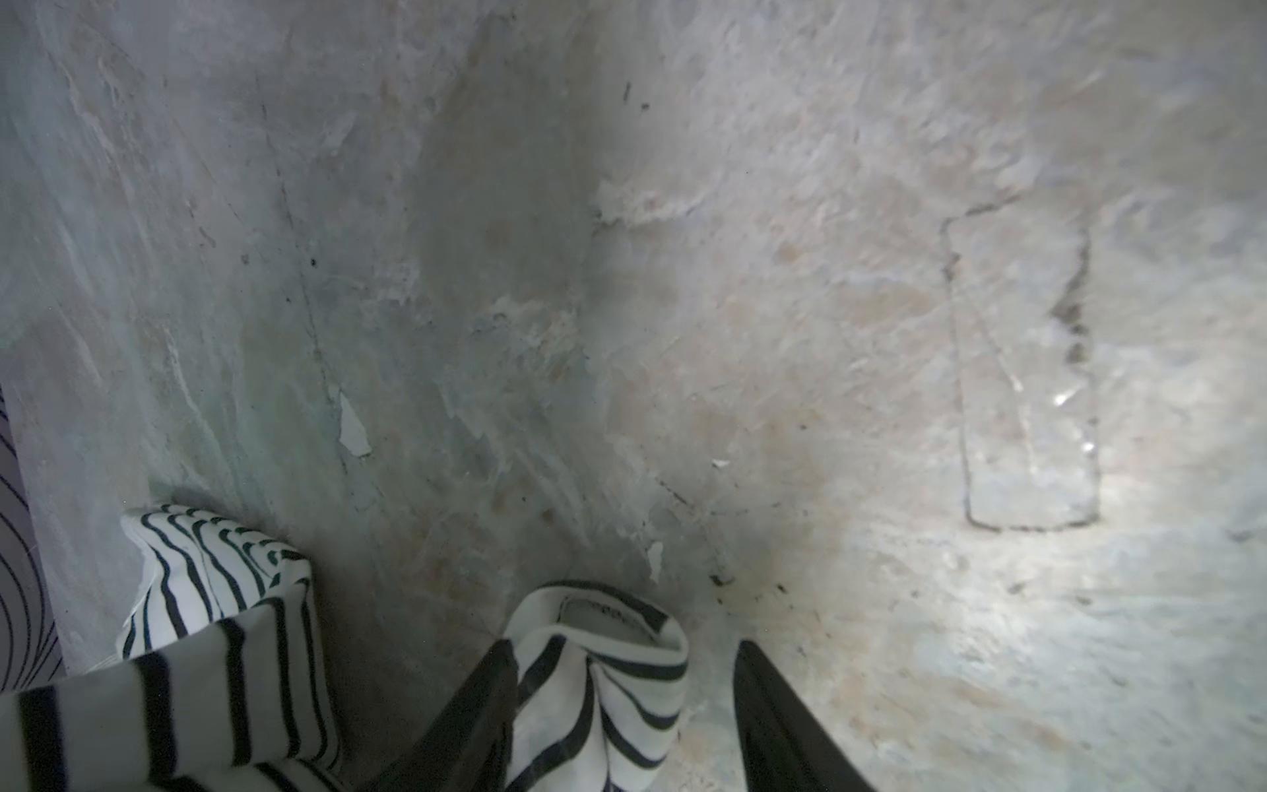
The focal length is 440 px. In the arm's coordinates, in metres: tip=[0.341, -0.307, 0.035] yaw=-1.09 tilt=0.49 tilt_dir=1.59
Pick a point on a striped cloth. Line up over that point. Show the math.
Striped cloth: pixel (597, 687)
Where the gripper would land: (667, 583)
Offset right in the picture ≈ -0.012 m
Offset up in the picture ≈ -0.019 m
Picture right, in the arm's axes = (cos(yaw), sin(yaw)) = (cos(-1.09), sin(-1.09)) = (0.462, -0.887)
Picture up, in the arm's axes = (-sin(yaw), cos(yaw)) = (0.887, 0.462)
Move = offset right × picture right + offset up × picture up = -0.012 × (0.462, -0.887) + (-0.019) × (0.887, 0.462) = (-0.022, 0.002) m
Goal = tip + move = (0.341, -0.307) + (-0.022, 0.002) = (0.319, -0.305) m
Length of the move = √((-0.022)² + 0.002²) = 0.022 m
Already lined up (within 0.02 m)? 0.022 ≥ 0.02, so no
